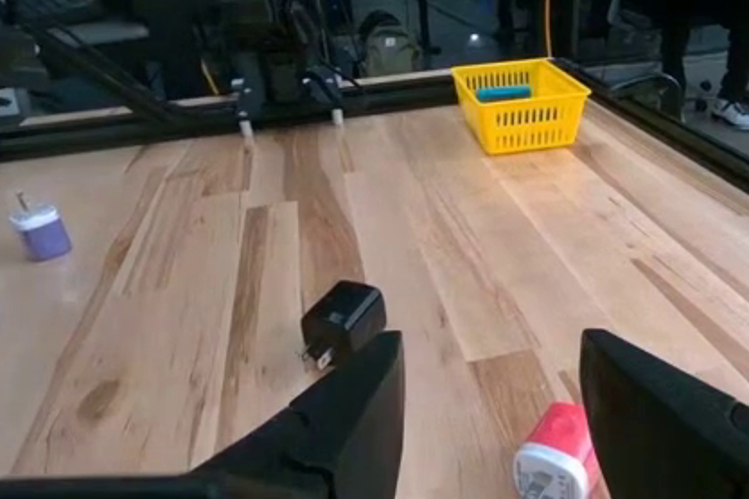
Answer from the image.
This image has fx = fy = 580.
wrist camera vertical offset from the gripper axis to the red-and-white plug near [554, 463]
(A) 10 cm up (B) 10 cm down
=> (B)
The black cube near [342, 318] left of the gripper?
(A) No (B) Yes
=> (B)
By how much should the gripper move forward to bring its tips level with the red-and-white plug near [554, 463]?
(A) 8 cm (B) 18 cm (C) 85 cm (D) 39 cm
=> (A)
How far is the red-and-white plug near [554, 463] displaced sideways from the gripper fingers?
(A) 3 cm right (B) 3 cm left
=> (A)
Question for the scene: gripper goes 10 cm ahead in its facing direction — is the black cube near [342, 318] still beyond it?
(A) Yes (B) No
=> (A)
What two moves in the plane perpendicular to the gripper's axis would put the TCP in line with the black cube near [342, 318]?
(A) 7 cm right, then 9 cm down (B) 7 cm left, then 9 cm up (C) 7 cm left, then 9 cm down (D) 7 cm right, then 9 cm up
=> (C)
